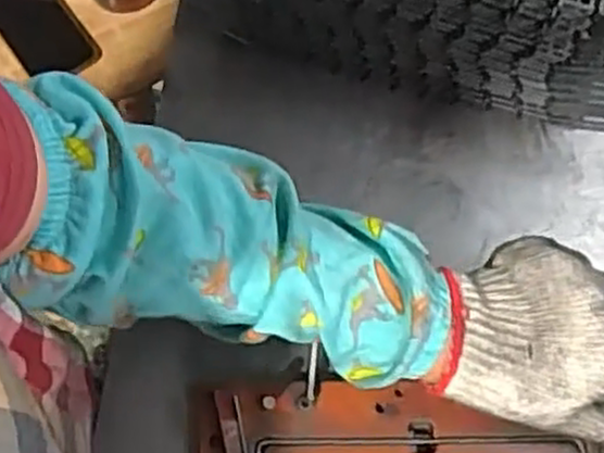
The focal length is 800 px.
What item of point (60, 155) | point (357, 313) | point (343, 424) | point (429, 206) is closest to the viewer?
point (60, 155)

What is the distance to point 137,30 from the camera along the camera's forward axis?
864 millimetres

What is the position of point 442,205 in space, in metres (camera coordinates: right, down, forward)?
(0.089, -0.014, 0.542)

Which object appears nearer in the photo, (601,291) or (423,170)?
(601,291)

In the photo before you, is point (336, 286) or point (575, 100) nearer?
point (336, 286)

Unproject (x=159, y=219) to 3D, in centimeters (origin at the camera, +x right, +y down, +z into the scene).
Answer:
(-6.4, -0.3, 35.7)

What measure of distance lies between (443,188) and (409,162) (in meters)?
0.028

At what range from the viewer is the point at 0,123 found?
292 millimetres

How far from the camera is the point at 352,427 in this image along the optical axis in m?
0.478

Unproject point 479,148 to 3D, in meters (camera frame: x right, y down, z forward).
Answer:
(0.115, -0.053, 0.555)

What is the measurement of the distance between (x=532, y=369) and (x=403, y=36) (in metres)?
0.216

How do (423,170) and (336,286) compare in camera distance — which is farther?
(423,170)

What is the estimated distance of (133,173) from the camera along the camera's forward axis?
0.343 m

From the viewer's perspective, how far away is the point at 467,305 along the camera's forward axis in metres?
0.426

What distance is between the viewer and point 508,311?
431 millimetres

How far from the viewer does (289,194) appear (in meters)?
0.396

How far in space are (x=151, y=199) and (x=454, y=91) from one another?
273mm

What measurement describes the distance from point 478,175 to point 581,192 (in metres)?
0.065

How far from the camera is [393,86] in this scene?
554 millimetres

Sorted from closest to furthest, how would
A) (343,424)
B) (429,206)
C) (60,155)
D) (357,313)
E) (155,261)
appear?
(60,155)
(155,261)
(357,313)
(343,424)
(429,206)

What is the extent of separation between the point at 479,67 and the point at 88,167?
0.288 metres

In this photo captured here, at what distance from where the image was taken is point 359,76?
1.830 feet

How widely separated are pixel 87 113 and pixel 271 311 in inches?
5.26
